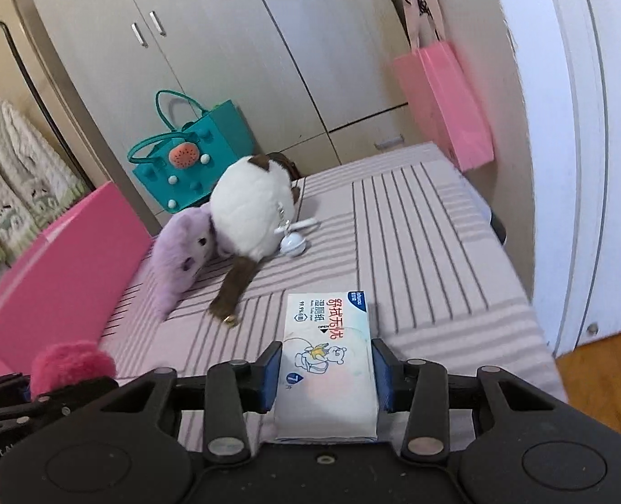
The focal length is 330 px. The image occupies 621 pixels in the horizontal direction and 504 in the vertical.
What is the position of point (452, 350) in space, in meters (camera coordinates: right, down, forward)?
(0.066, 0.045, 0.142)

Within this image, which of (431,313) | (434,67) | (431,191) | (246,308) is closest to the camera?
(431,313)

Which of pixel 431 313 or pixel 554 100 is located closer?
pixel 431 313

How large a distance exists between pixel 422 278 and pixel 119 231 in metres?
0.374

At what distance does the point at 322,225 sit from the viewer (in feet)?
0.931

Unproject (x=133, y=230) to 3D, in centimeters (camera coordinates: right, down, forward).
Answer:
(-24.2, -3.2, 41.6)

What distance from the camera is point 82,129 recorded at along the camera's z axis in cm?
107.5

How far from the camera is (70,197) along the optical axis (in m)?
1.067

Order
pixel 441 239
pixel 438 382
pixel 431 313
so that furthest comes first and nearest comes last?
1. pixel 441 239
2. pixel 431 313
3. pixel 438 382

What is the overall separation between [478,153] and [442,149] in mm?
118

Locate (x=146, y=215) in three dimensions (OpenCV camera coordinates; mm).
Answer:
(-713, -164, 1344)

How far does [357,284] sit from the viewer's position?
208 mm

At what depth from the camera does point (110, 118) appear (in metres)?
0.960

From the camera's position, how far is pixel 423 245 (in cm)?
20.9

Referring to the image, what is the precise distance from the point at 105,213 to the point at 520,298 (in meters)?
0.436

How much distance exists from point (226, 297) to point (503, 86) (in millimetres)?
490

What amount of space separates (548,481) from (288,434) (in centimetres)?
9.1

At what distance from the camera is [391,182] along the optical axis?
295 millimetres

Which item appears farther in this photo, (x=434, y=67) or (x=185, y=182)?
(x=185, y=182)

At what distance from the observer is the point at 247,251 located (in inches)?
10.35

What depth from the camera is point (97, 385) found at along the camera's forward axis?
14.6 centimetres

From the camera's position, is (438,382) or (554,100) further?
(554,100)

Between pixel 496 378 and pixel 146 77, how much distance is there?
1.177m
